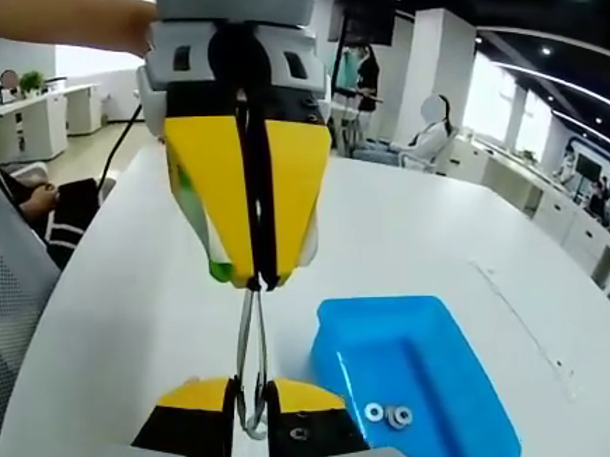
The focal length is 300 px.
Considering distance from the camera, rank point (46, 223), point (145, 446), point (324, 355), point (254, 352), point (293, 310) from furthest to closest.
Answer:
1. point (46, 223)
2. point (293, 310)
3. point (254, 352)
4. point (324, 355)
5. point (145, 446)

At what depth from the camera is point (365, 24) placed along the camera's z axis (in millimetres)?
1494

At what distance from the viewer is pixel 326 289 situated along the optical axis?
31.1 cm

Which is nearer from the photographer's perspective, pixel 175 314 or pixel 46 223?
pixel 175 314

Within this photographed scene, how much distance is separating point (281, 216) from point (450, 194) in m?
0.806

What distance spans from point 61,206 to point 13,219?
653 millimetres

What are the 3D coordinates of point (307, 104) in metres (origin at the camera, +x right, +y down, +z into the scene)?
(0.002, -0.045, 0.100)

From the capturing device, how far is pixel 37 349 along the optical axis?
0.150 meters

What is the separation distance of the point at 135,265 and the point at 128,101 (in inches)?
170.28

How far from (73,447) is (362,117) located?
8.095 feet

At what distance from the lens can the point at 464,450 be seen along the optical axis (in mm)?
159

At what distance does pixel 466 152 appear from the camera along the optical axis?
289.4 centimetres

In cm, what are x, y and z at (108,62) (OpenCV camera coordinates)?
(-262.9, -245.2, 301.7)

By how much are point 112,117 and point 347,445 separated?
4.689m

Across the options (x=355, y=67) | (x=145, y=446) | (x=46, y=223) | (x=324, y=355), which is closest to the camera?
(x=145, y=446)

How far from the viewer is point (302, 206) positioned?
8.6 cm

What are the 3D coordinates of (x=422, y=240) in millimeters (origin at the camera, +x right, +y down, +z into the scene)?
(197, 17, 464)

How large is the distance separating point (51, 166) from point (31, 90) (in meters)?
1.056

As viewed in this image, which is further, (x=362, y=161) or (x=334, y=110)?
(x=334, y=110)

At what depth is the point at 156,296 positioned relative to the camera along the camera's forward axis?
245mm

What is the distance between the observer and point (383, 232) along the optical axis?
457 mm

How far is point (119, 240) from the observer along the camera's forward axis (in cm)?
30.2

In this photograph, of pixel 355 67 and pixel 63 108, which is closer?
pixel 355 67
